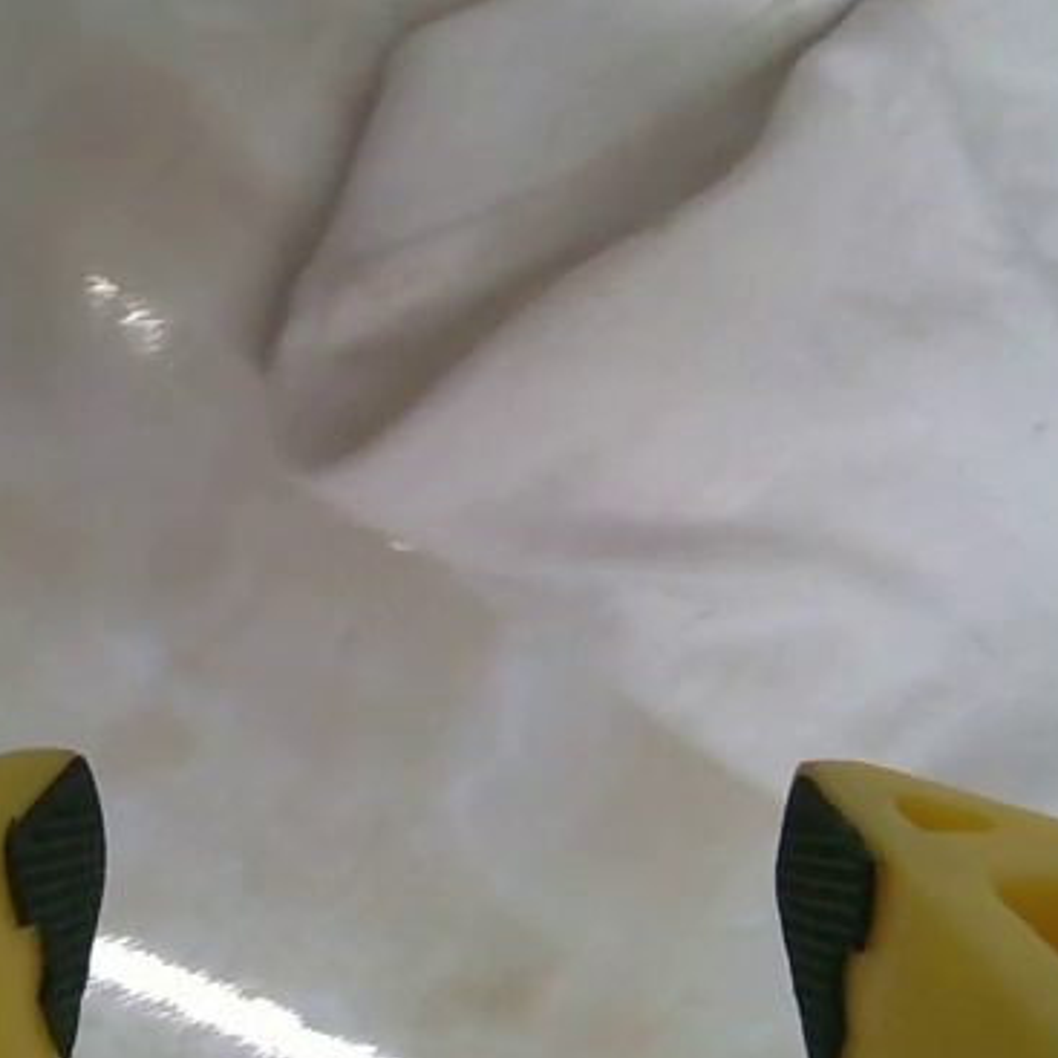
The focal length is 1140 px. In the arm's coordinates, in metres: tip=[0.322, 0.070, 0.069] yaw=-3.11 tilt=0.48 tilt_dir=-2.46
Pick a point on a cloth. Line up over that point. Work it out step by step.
Cloth: pixel (843, 286)
Where the gripper would land: (269, 593)
Error right in the picture ~ 0.087 m
Error up in the picture ~ 0.038 m
Picture right, in the arm's axes = (cos(yaw), sin(yaw)) = (cos(-3.11), sin(-3.11)) = (-1.000, -0.032)
Picture up, in the arm's axes = (-sin(yaw), cos(yaw)) = (0.032, -1.000)
Move = error right * picture right + error up * picture up = 0.087 * (-1.000, -0.032) + 0.038 * (0.032, -1.000) = (-0.086, -0.041) m
Goal = tip + move = (0.322, 0.070) + (-0.086, -0.041) = (0.236, 0.029) m
Distance to move = sqrt((-0.086)**2 + (-0.041)**2) = 0.095 m
Lined up to begin with (within 0.02 m)? 0.095 >= 0.02, so no
